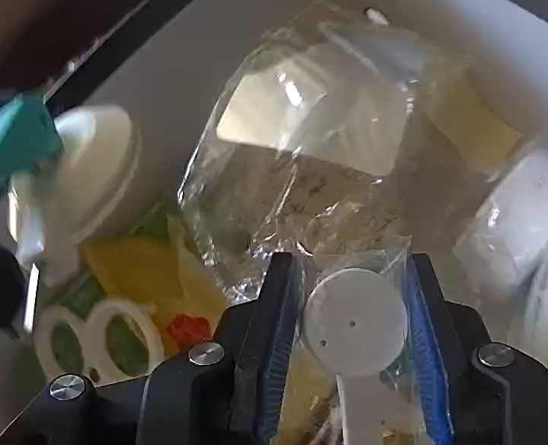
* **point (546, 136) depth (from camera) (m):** 0.15
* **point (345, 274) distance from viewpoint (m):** 0.11
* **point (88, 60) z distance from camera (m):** 0.17
